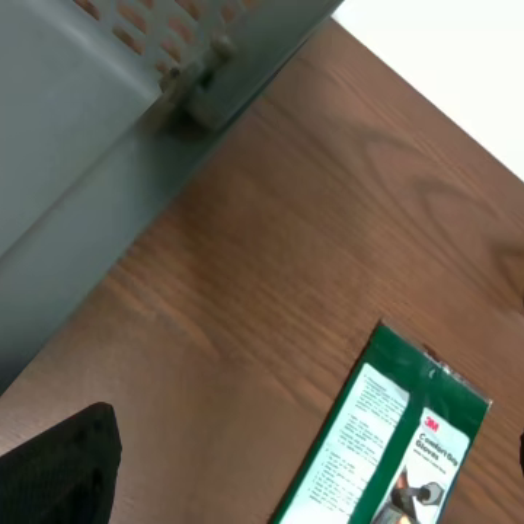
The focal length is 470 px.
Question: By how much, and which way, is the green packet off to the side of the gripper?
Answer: I'd say 5.6 centimeters to the right.

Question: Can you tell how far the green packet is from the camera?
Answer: The depth is 40.3 centimeters.

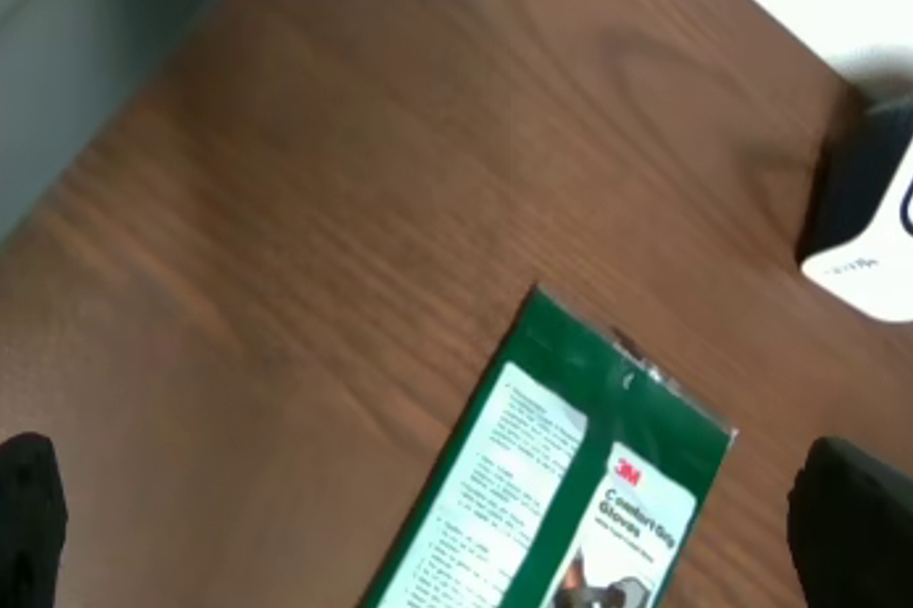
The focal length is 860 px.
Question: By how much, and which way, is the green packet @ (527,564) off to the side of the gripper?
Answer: I'd say 4.4 centimeters to the right.

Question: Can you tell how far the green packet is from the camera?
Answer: The depth is 39.2 centimeters.

